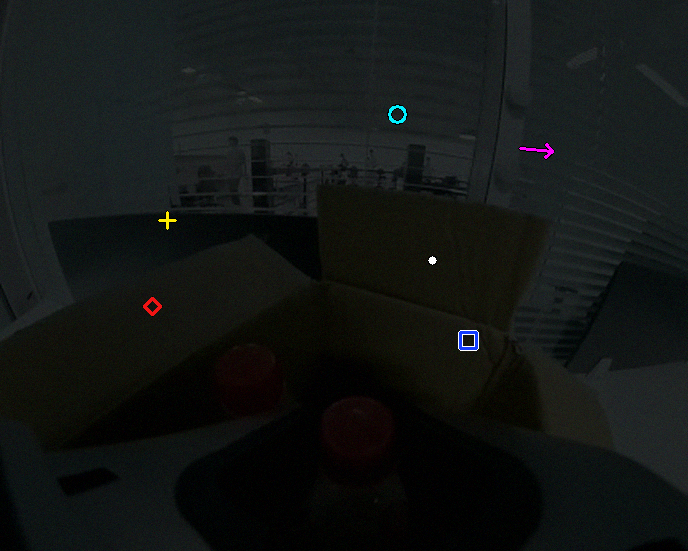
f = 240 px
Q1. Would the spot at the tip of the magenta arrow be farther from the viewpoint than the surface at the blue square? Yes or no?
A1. yes

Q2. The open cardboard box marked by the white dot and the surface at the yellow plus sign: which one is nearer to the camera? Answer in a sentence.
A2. The open cardboard box marked by the white dot is closer.

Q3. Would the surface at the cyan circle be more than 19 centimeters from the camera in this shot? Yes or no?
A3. yes

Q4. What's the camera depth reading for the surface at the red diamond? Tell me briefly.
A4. Depth: 15 centimeters.

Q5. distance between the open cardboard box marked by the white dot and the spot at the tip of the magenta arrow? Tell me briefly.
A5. Approximately 26 centimeters.

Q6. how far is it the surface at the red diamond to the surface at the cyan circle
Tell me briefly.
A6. About 33 centimeters, straight-line.

